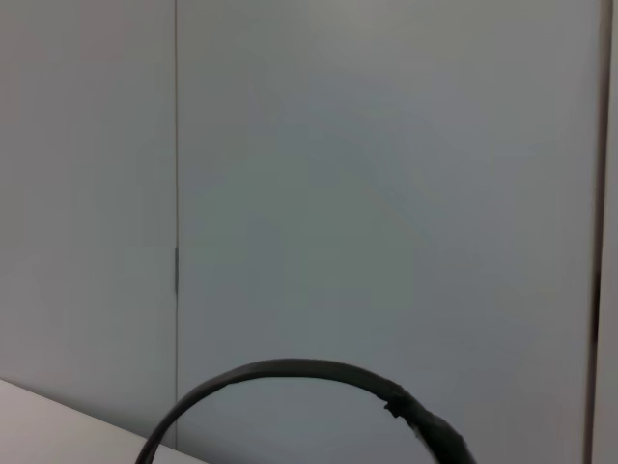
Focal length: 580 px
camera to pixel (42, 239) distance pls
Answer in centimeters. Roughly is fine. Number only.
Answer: 72
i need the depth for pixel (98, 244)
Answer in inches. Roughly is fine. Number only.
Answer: 26
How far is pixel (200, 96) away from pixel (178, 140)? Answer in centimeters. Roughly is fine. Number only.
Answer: 5
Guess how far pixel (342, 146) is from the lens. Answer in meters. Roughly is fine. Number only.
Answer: 0.47
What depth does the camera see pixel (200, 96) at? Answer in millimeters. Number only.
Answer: 557
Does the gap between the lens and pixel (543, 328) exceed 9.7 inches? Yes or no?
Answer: Yes.
